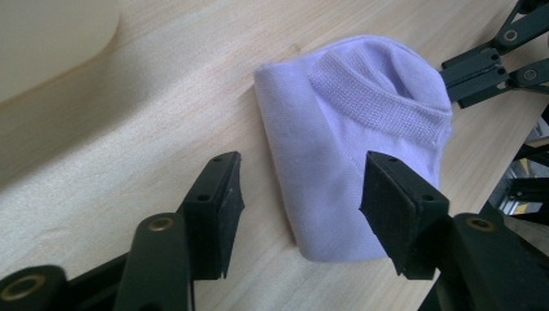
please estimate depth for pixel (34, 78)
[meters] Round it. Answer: 0.10 m
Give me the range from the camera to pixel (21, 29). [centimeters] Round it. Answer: 10 cm
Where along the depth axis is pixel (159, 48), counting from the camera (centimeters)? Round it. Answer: 12 cm
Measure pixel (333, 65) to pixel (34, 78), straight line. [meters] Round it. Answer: 0.12 m
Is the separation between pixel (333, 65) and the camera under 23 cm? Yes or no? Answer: yes
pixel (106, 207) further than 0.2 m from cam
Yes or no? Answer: no
